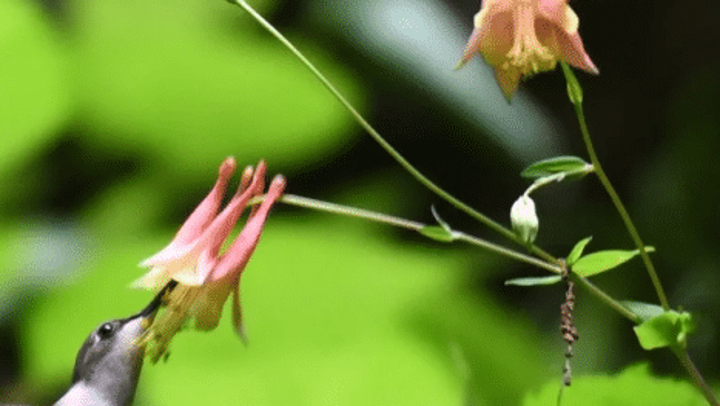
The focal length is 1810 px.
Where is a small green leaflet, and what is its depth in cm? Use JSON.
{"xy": [603, 261], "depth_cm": 34.2}
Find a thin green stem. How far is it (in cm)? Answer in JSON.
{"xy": [373, 131], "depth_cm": 32.6}
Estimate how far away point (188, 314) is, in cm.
36.3
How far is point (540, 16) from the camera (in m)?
0.348
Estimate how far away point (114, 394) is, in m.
0.355
